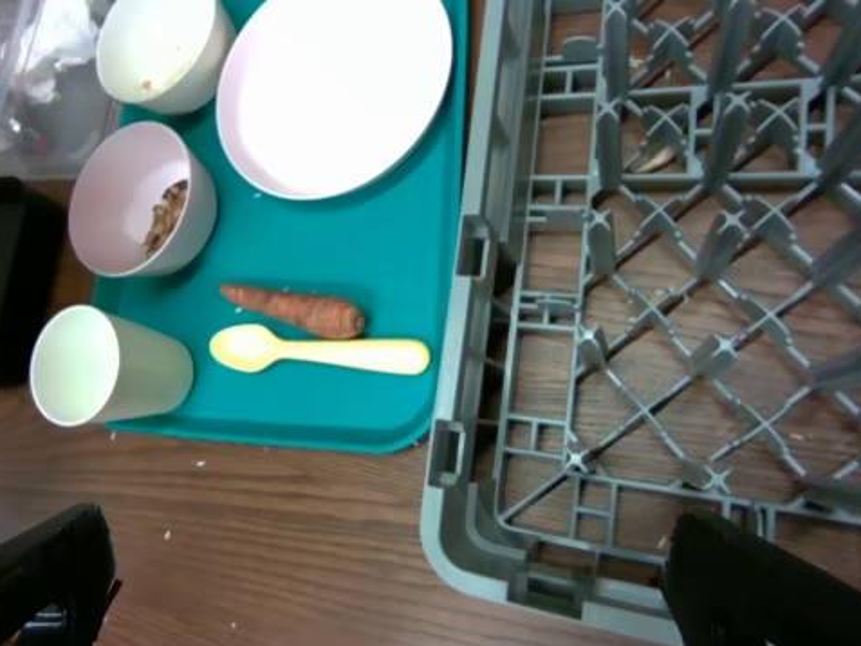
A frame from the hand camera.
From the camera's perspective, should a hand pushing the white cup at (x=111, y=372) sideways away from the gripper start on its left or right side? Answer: right
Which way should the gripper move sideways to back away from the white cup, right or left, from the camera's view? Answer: right
